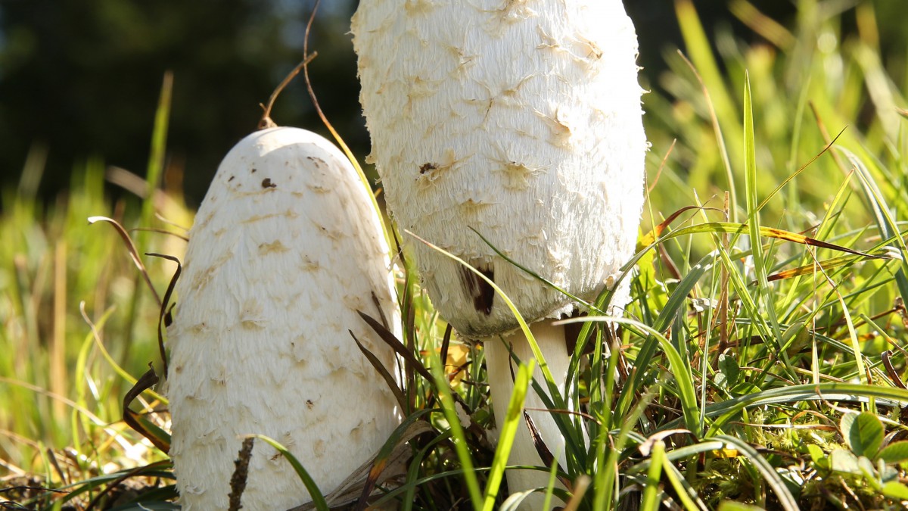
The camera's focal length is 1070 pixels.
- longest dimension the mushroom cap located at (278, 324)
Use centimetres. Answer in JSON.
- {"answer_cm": 9.1}
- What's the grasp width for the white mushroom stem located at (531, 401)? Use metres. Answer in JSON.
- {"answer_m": 0.016}
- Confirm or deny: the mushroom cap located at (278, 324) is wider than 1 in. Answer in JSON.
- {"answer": true}
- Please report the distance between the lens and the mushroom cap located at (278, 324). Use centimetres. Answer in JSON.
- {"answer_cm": 25.4}
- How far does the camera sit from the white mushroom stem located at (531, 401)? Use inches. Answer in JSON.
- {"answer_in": 9.9}
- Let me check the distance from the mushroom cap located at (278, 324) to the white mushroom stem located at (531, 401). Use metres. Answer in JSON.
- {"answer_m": 0.062}
